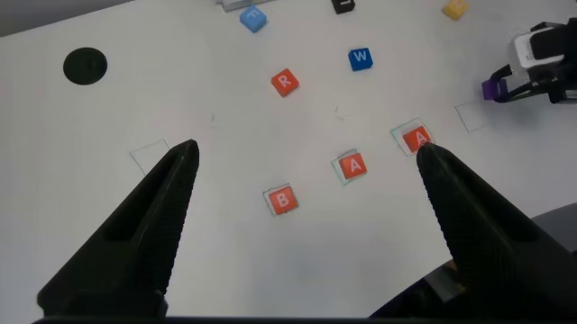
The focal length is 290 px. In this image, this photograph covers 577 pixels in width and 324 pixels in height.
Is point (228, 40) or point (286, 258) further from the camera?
point (228, 40)

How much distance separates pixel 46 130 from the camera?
391 mm

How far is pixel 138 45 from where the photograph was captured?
42.9 cm

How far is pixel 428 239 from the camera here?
0.422m

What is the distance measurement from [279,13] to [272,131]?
0.200m

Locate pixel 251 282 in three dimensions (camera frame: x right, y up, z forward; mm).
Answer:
(-41, -160, 383)

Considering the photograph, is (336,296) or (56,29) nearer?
(336,296)

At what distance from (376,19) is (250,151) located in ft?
1.021

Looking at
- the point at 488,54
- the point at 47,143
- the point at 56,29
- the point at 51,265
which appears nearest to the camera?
the point at 51,265

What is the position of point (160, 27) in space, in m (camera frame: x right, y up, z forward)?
(-0.185, 0.203, 0.438)

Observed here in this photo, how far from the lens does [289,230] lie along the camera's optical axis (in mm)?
401

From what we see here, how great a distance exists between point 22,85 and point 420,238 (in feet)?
1.978

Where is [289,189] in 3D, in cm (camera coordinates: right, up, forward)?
(0.9, -3.9, 39.9)

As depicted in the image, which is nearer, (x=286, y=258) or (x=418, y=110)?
(x=286, y=258)

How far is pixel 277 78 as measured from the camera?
427 millimetres

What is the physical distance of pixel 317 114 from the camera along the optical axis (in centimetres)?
44.0

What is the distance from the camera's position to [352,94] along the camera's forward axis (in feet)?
1.487

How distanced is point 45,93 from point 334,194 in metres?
0.429

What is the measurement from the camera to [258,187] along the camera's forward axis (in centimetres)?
40.8

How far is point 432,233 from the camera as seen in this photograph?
16.73 inches

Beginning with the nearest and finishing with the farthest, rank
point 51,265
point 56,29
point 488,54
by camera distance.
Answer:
point 51,265, point 56,29, point 488,54

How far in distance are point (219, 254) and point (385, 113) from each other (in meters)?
0.321

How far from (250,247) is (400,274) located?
8.46 inches
